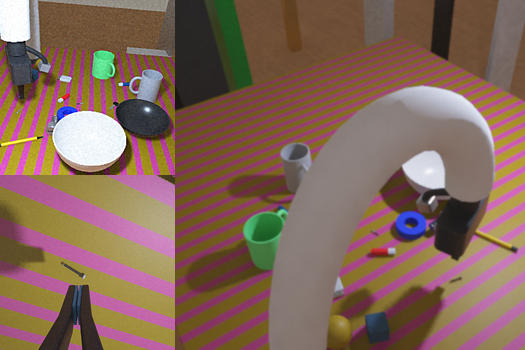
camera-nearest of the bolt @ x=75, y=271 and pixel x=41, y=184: pixel x=41, y=184
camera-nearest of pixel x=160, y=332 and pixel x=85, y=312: pixel x=85, y=312
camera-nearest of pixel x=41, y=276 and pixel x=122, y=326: pixel x=41, y=276
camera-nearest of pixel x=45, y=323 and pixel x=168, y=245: pixel x=168, y=245
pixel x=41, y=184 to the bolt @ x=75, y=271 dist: 8.7 cm
